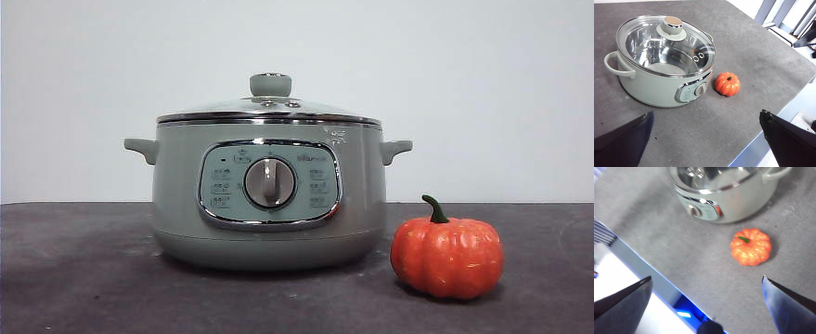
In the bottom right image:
For my lab report, what is the width of the pumpkin @ (750, 246)?
A: 0.081 metres
B: 0.045 metres
C: 0.266 metres
D: 0.147 metres
Answer:
A: 0.081 metres
